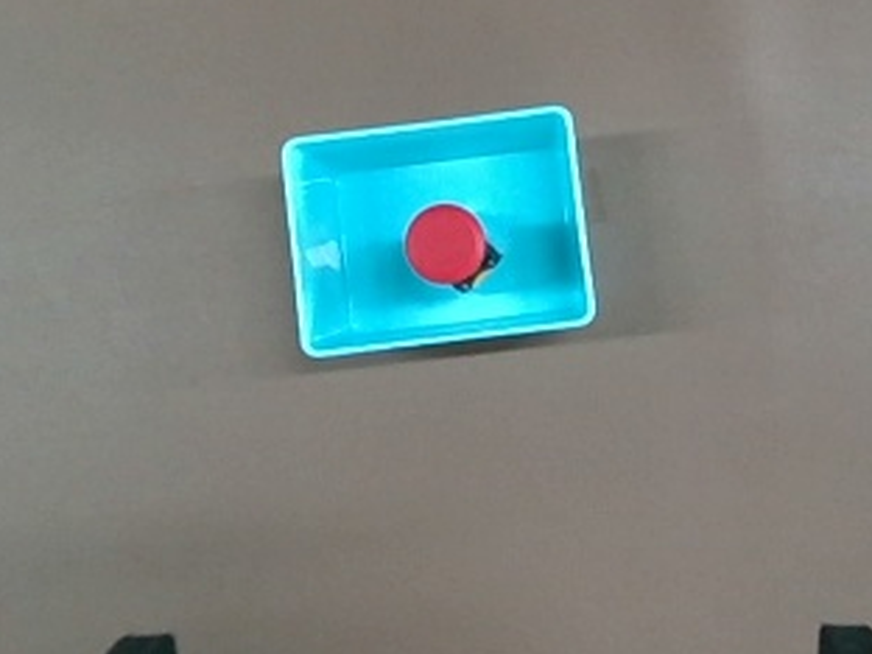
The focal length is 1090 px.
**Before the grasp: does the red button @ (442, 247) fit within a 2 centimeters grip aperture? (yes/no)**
no

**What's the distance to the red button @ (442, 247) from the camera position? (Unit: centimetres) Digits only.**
52.1

